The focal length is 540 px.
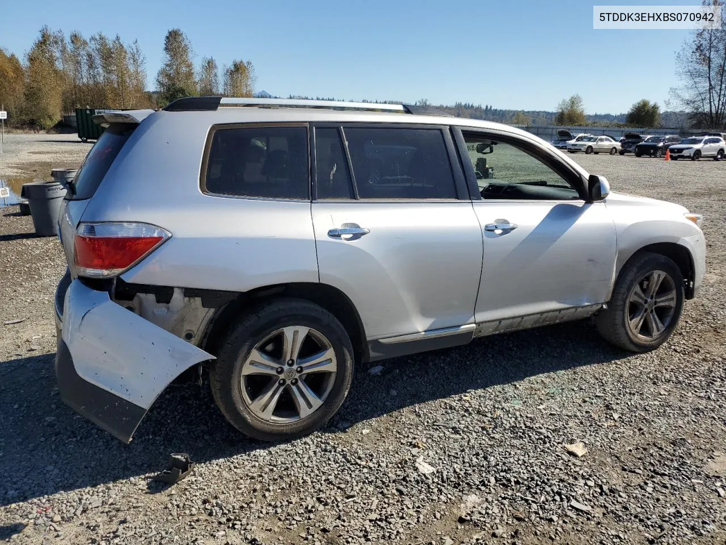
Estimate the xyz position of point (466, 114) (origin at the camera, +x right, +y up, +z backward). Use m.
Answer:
(0.79, 1.21, -4.11)

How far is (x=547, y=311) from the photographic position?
4004 millimetres

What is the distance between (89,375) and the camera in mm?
2777

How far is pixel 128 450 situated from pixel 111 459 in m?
0.11

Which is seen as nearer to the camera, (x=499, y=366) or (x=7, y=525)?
(x=7, y=525)

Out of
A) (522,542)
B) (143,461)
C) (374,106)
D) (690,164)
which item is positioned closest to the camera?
(522,542)

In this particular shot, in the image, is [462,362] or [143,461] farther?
[462,362]

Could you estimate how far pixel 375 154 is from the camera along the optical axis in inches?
136

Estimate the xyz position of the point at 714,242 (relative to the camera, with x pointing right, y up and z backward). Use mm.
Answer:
(5827, 502, -8883)

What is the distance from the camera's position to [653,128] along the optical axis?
244ft

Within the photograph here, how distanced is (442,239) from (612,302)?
178cm

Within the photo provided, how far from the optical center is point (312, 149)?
3.29 m

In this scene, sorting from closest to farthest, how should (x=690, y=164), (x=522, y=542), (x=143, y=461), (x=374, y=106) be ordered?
(x=522, y=542)
(x=143, y=461)
(x=374, y=106)
(x=690, y=164)

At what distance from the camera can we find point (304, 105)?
3533 mm

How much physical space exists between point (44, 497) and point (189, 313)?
1163 mm

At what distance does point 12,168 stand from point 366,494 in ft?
79.3

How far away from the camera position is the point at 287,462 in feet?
10.1

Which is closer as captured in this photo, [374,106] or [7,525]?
[7,525]

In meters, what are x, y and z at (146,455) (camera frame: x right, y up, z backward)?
(-1.26, -1.06, -3.11)

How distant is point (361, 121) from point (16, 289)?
4.97 meters

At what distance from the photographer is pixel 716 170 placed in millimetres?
26484

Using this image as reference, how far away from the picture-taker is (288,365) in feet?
10.3

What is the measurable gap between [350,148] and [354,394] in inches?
67.8
